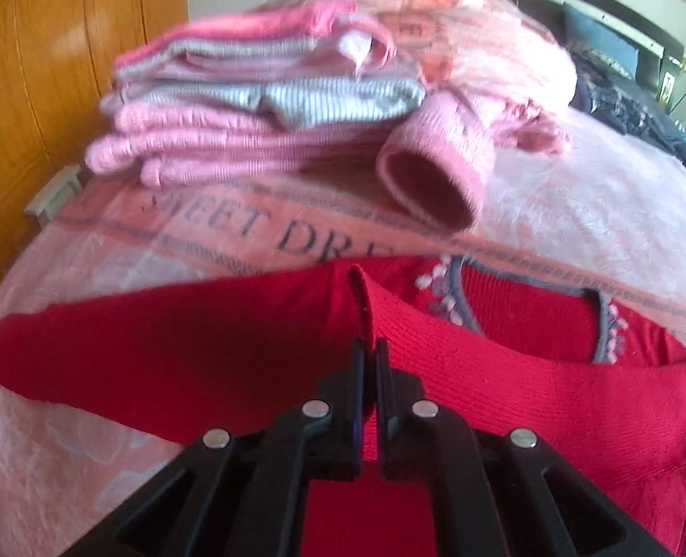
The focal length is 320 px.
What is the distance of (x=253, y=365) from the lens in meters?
0.217

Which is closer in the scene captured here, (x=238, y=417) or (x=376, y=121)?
(x=238, y=417)

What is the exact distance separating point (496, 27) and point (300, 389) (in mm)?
732

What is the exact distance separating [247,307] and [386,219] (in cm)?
16.5

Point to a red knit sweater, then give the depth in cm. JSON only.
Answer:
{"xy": [547, 391], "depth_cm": 18.1}

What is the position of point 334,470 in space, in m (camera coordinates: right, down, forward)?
(-0.003, 0.047, 0.067)

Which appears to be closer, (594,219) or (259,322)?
(259,322)

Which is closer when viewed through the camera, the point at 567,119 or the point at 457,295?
the point at 457,295

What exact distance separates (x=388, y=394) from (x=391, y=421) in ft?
0.039

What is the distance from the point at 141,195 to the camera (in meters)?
0.359

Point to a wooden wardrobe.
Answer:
[57, 61]

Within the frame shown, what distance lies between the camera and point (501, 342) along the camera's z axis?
22.6 centimetres

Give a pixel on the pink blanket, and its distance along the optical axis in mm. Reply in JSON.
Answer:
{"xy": [598, 221], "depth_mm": 338}

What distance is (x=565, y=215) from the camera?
1.118ft

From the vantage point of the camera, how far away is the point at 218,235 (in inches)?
11.92

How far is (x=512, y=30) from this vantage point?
0.452 meters

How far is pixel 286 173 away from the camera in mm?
373

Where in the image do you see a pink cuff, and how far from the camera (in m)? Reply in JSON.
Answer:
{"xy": [433, 174], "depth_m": 0.286}

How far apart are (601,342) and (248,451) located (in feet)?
0.971

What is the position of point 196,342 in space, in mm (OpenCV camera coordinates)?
(-115, 50, 227)

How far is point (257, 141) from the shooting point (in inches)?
13.08
